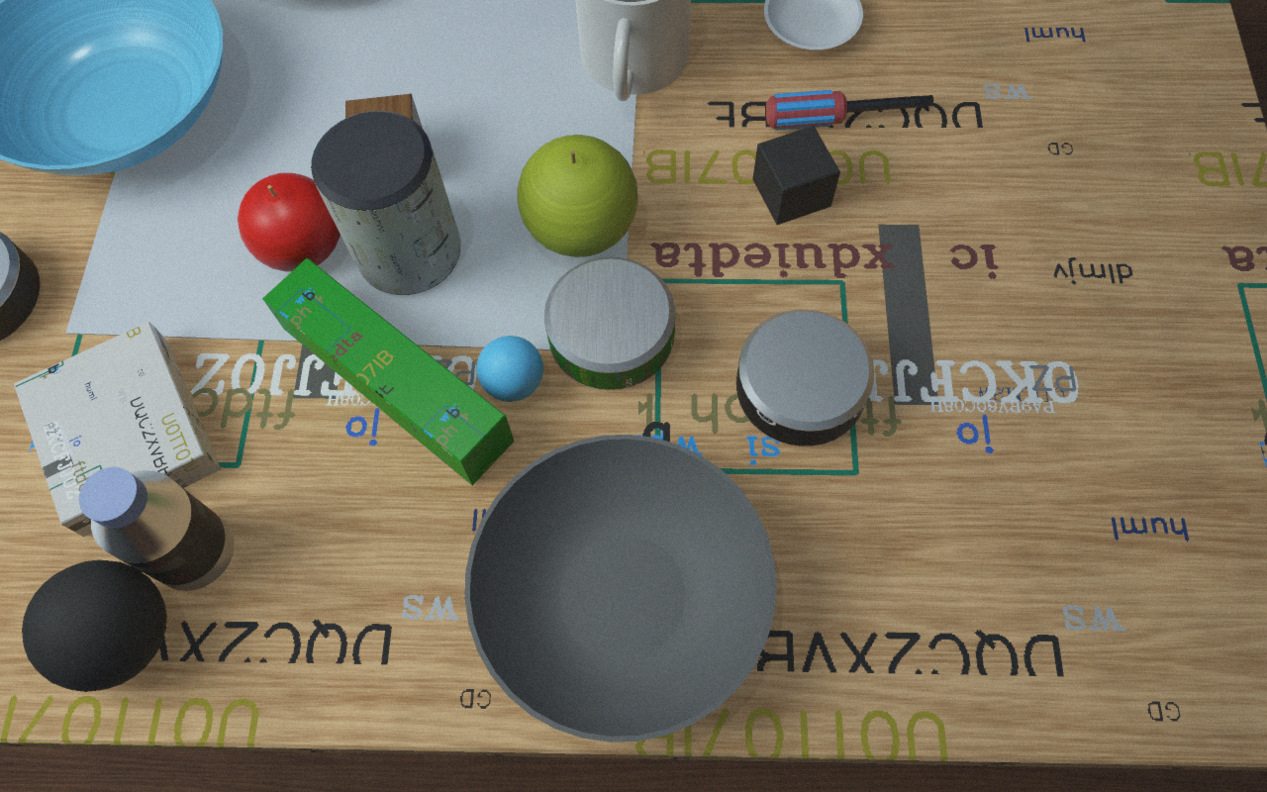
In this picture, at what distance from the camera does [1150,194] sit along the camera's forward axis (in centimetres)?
73.4

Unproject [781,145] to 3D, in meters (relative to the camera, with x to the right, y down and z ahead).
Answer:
(0.102, -0.172, 0.706)

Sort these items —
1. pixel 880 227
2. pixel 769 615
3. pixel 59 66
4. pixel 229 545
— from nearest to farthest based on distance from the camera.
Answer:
pixel 769 615 → pixel 229 545 → pixel 880 227 → pixel 59 66

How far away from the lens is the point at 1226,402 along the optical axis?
0.667 m

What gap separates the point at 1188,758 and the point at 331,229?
614 mm

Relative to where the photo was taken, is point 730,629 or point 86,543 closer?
point 730,629

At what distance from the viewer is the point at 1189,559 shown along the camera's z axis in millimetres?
625

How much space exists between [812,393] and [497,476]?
0.674 feet

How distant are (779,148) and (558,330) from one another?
20.1 centimetres

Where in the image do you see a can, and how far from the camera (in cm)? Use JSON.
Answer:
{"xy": [610, 323], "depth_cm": 65.9}

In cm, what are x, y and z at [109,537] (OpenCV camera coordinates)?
(-28.2, 7.6, 55.3)

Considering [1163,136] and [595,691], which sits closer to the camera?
[595,691]

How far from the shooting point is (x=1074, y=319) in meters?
0.694

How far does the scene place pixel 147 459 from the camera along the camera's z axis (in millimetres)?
635

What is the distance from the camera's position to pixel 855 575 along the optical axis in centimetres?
62.5

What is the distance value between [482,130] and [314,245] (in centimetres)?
16.3

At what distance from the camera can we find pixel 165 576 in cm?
59.8

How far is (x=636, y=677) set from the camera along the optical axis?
597 millimetres

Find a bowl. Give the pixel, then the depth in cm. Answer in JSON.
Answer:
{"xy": [103, 80], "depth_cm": 78.9}
